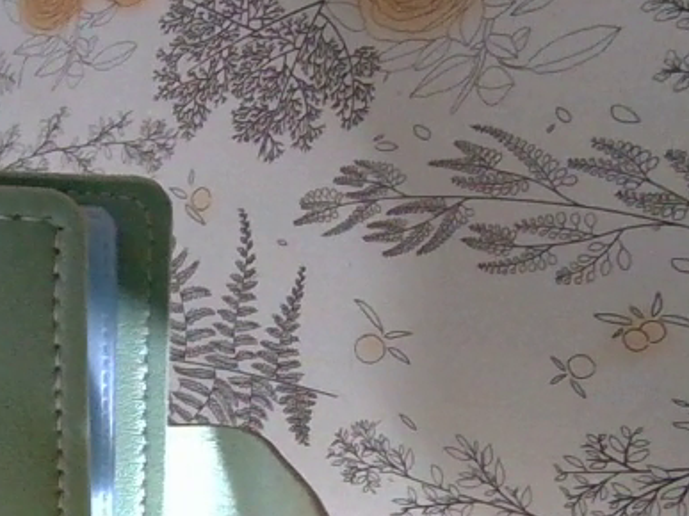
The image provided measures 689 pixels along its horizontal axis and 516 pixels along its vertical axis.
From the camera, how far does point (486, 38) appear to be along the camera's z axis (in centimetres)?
18.3

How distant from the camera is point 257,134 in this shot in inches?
8.26

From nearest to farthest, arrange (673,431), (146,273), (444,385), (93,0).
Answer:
(146,273) → (673,431) → (444,385) → (93,0)

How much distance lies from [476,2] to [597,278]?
0.08 m

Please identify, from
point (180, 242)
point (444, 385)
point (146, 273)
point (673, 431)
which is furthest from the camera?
point (180, 242)

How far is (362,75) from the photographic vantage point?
0.647ft

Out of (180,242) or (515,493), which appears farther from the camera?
(180,242)

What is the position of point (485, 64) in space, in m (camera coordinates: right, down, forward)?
(0.035, -0.048, 0.182)

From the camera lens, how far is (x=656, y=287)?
15.8 centimetres

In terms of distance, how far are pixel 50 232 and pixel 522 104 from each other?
0.13m

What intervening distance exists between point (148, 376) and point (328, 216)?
10.5 centimetres

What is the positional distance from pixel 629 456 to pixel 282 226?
0.11 metres

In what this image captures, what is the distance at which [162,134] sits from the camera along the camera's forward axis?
226mm

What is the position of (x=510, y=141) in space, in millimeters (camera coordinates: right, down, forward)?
(40, -28, 177)

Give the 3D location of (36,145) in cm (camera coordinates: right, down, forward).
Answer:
(-11.5, -4.2, 25.3)

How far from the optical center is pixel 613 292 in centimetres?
16.1

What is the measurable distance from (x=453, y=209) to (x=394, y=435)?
0.06 metres

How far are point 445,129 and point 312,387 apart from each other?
77 millimetres

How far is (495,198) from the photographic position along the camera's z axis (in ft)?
0.58

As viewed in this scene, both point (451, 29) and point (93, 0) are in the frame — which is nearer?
point (451, 29)

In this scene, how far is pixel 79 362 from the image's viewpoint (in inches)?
3.23

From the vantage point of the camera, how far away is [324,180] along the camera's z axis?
19.8cm

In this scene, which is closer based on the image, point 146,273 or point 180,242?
point 146,273
